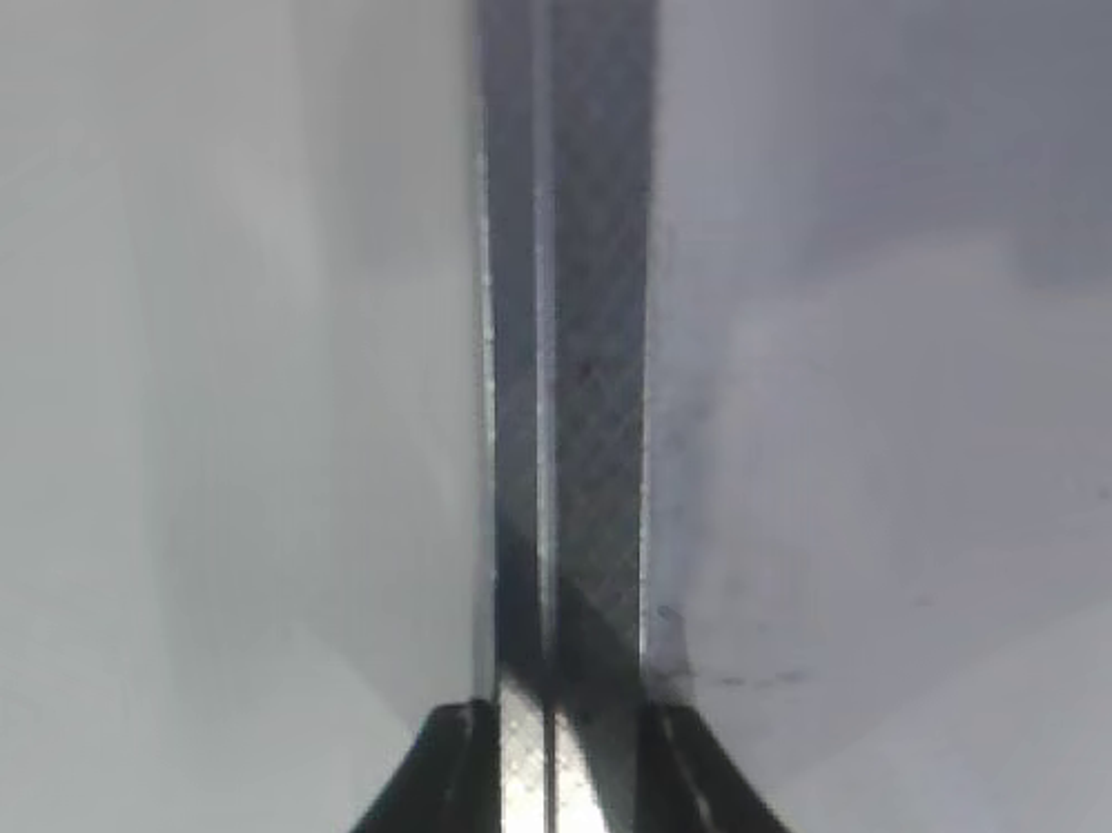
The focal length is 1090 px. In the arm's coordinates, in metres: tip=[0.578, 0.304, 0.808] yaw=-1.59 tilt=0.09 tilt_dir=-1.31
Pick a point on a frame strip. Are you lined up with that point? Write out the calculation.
Frame strip: at (569, 335)
Where the gripper would land: (564, 784)
Error right in the picture ≈ 0.000 m
Error up in the picture ≈ 0.050 m
Picture right, in the arm's axes = (cos(yaw), sin(yaw)) = (cos(-1.59), sin(-1.59)) = (-0.019, -1.000)
Picture up, in the arm's axes = (-sin(yaw), cos(yaw)) = (1.000, -0.019)
Move = error right × picture right + error up × picture up = 0.000 × (-0.019, -1.000) + 0.050 × (1.000, -0.019) = (0.050, -0.001) m
Goal = tip + move = (0.578, 0.304) + (0.050, -0.001) = (0.628, 0.303) m
Distance to move = √(0.050² + (-0.001)²) = 0.050 m
Lined up (within 0.02 m)? 0.050 ≥ 0.02, so no
